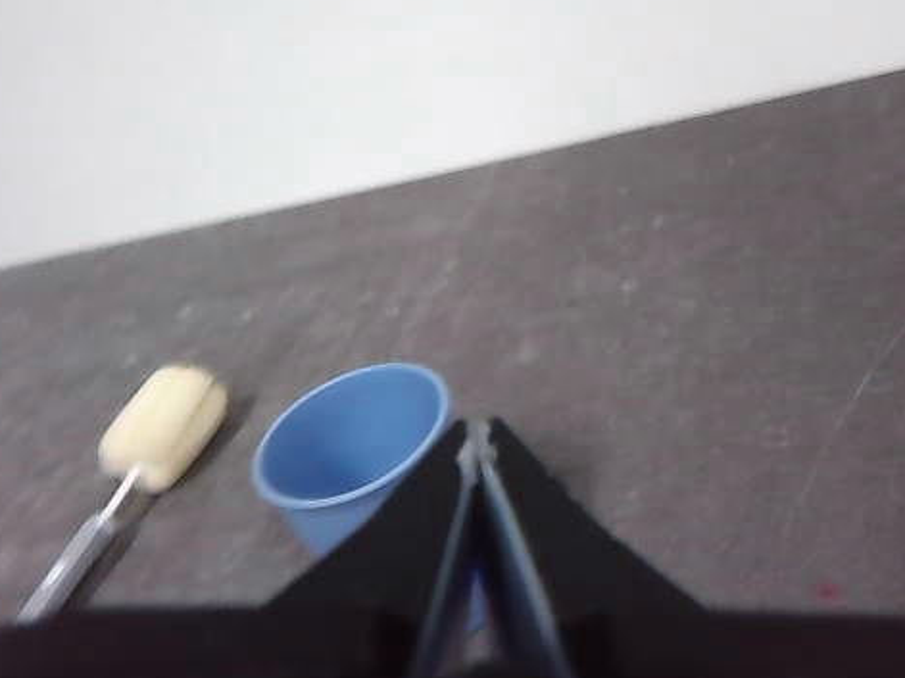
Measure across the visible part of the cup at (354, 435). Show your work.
True span ≈ 8.3 cm
Opposite edges: (281, 510), (423, 367)
Span in the image = √((423 - 281)² + (510 - 367)²) = 202 px
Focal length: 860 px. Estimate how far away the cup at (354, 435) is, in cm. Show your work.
Depth = focal length · true span / span in the image = 860 · 8.3 / 202 = 35.3 cm
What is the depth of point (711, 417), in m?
0.44
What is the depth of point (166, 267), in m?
0.87
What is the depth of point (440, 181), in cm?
83.1
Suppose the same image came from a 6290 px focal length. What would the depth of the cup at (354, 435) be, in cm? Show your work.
Depth = focal length · true span / span in the image = 6290 · 8.3 / 202 = 258.5 cm
